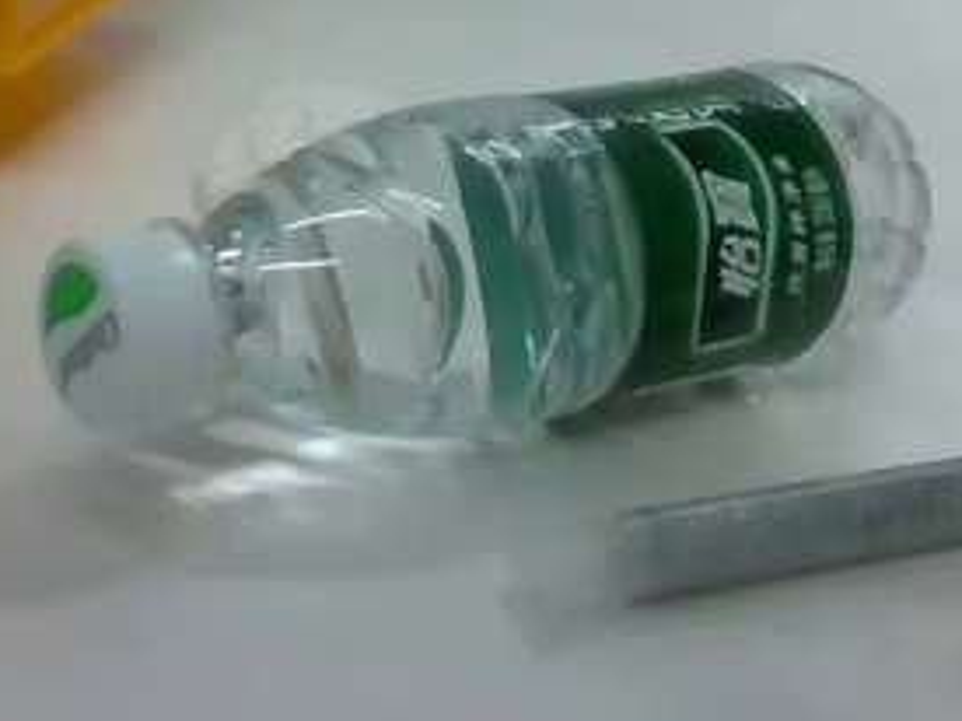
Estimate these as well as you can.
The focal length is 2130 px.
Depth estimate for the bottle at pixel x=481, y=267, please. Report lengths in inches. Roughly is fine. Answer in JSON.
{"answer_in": 14}

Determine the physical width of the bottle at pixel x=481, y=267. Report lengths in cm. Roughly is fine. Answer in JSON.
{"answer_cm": 6}

